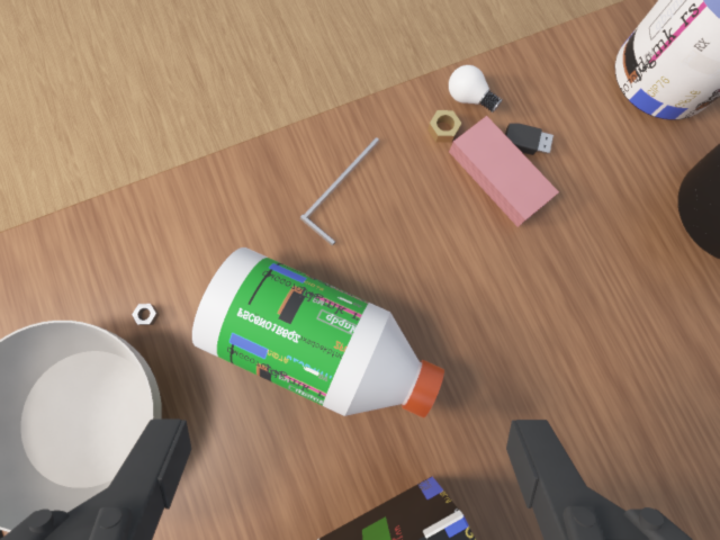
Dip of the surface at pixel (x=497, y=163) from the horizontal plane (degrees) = 0
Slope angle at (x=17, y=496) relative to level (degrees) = 67
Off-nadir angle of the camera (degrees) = 12
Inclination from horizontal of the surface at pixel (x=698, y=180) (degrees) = 83
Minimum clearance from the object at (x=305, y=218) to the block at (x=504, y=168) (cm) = 5
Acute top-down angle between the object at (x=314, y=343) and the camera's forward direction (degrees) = 69
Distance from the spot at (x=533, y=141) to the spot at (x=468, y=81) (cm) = 6
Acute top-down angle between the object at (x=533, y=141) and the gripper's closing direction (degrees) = 15
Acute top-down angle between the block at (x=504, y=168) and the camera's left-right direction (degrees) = 51
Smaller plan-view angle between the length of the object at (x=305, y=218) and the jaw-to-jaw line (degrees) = 49
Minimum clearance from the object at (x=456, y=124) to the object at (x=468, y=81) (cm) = 1
